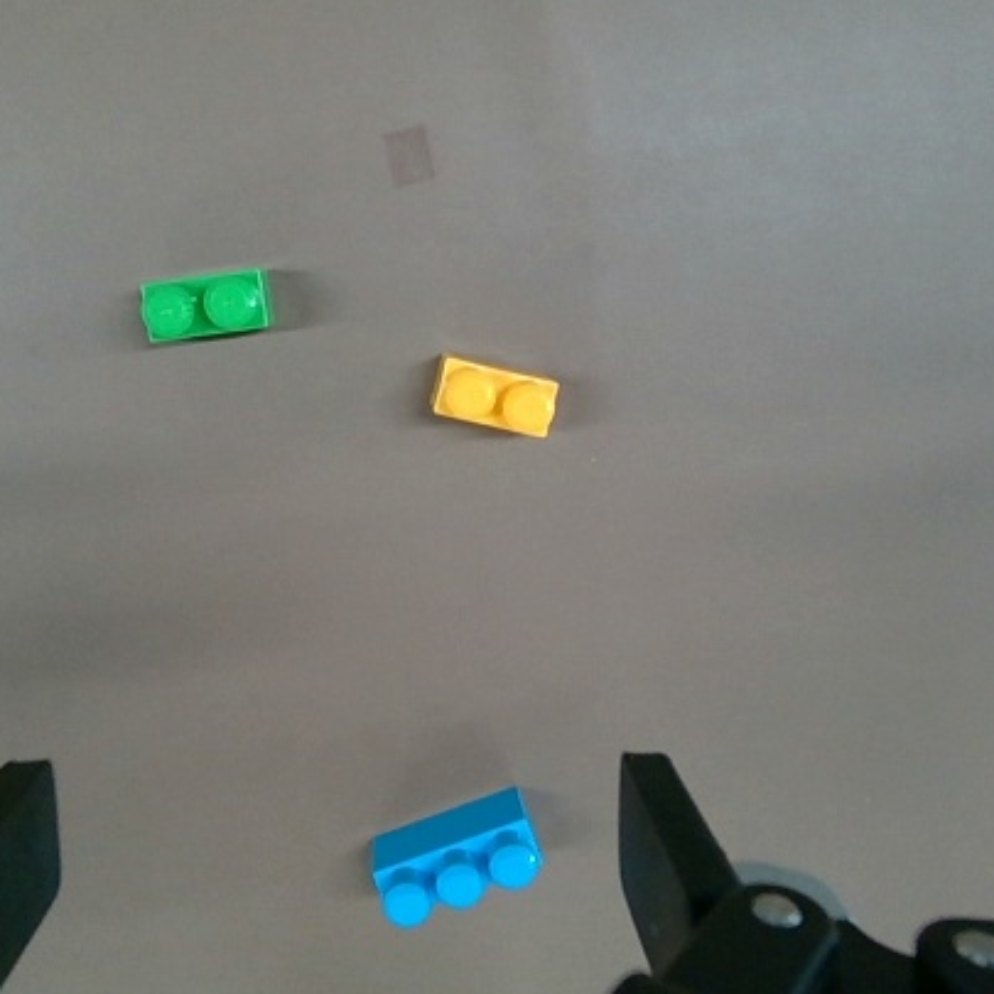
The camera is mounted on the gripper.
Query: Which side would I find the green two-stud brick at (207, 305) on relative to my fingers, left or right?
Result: Pretty sure it's left.
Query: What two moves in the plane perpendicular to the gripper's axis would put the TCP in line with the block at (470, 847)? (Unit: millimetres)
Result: In the tool frame, pointing the fingers straight at the block at (470, 847) calls for a shift of 48 mm right and 213 mm down.
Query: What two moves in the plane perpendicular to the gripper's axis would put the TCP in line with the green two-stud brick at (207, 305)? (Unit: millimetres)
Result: The gripper should go 89 mm left and 90 mm up.
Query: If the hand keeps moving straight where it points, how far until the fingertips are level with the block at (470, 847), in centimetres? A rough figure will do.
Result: The block at (470, 847) is 35 cm ahead.
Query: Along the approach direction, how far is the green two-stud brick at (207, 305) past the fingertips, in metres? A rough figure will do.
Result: About 0.33 m along the axis.
